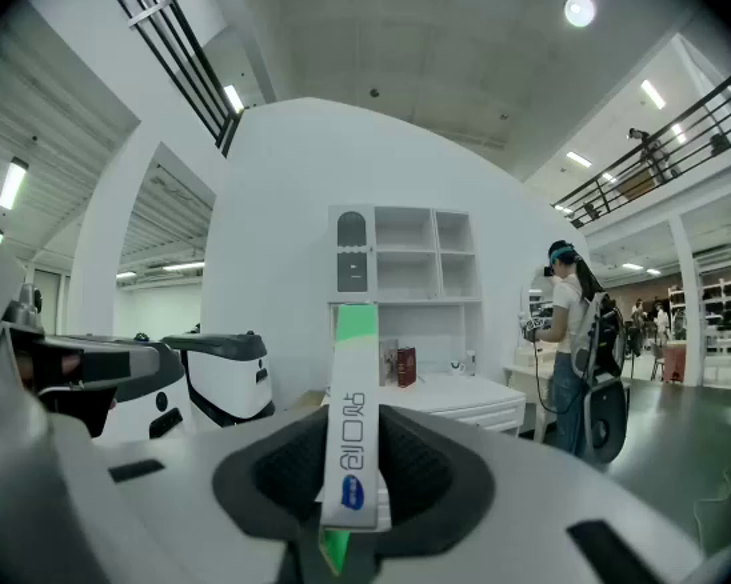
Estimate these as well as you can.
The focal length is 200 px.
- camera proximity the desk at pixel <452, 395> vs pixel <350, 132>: The desk at pixel <452, 395>
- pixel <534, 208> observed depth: 1.74 m
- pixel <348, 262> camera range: 1.23 m
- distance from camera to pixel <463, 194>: 1.69 m
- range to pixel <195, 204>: 1.94 m
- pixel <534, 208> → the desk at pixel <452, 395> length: 2.13 m
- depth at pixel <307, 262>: 1.51 m
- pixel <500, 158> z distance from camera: 3.47 m
